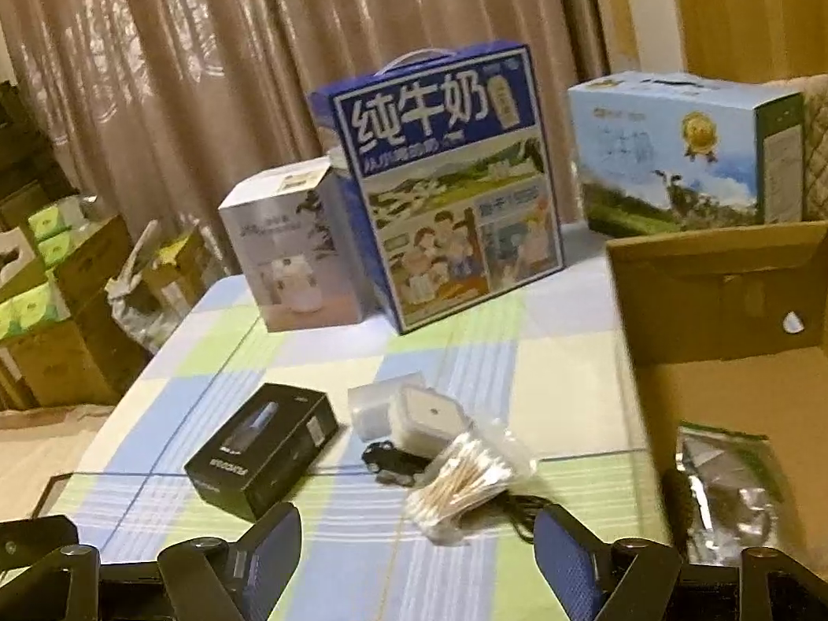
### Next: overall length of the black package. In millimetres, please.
~138 mm

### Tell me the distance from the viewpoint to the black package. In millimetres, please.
~470 mm

